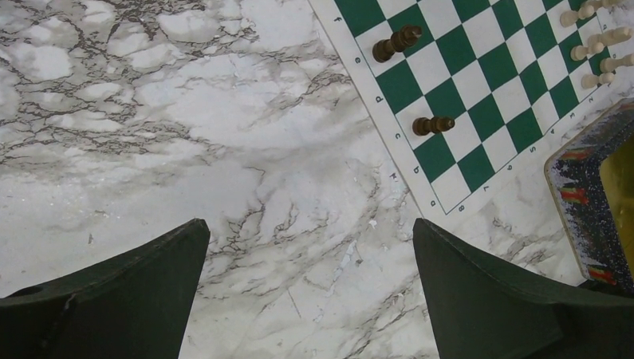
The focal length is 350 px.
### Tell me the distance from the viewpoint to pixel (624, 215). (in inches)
16.8 in.

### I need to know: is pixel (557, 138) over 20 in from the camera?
No.

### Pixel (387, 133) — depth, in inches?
12.1 in.

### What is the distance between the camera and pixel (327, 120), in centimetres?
28.9 cm.

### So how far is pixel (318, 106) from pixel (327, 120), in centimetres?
1.3 cm.

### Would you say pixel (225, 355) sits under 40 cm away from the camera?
Yes.

